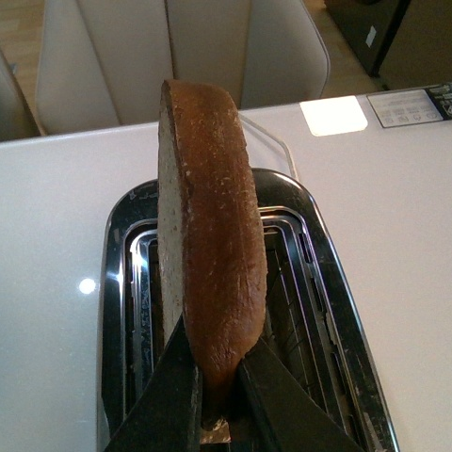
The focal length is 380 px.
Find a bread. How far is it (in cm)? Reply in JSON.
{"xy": [208, 255], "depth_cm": 7.8}
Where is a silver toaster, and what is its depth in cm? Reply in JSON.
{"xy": [312, 283], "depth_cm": 22.6}
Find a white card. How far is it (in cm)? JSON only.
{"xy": [420, 104], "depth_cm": 55.3}
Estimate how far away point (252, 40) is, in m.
0.642
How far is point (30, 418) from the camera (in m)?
0.371
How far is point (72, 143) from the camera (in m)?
0.570
